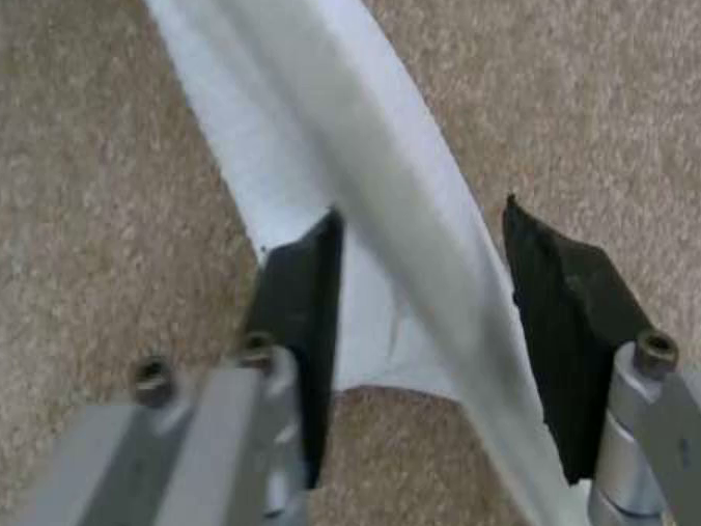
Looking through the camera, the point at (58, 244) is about 0.16 m away.
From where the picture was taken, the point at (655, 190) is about 0.23 m away.
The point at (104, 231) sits 0.17 m from the camera.
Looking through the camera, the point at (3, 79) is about 0.16 m away.
